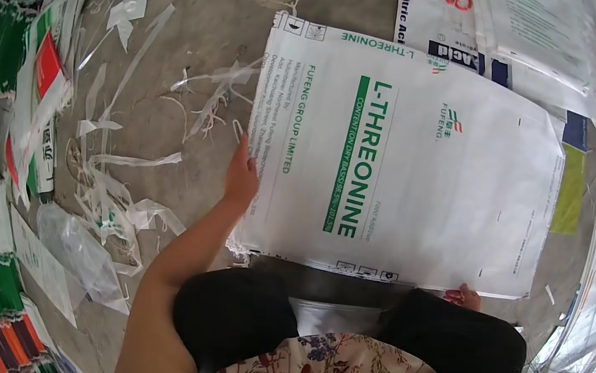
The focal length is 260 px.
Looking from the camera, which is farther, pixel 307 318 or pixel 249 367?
pixel 307 318

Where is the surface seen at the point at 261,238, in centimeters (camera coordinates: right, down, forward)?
(-8.8, 12.4, 60.8)

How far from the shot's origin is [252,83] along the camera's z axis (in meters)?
0.61

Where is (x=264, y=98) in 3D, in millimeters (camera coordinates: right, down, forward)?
(-76, -194, 552)

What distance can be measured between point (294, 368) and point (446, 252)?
0.50 metres

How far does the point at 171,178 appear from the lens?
0.66 m

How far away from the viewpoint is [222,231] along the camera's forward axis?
0.46 m

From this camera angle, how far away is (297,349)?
241 millimetres

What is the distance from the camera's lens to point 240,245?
59.4cm

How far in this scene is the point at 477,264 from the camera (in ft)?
1.78

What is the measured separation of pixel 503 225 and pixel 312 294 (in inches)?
21.32

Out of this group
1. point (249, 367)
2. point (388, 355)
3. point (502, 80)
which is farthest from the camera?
point (502, 80)

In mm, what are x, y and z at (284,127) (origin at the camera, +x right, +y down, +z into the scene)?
(-30, -133, 573)

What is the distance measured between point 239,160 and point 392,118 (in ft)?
1.14

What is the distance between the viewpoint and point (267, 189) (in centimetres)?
59.4

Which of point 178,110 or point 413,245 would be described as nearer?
point 413,245

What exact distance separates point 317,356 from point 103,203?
786mm

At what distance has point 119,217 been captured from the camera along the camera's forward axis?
2.275 feet

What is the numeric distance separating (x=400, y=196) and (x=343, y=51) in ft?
1.17

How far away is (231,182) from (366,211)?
11.91 inches

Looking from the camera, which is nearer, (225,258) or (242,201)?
(242,201)

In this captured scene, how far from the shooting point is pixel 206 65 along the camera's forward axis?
0.63 metres

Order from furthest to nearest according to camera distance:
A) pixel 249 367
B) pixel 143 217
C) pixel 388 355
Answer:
pixel 143 217
pixel 388 355
pixel 249 367
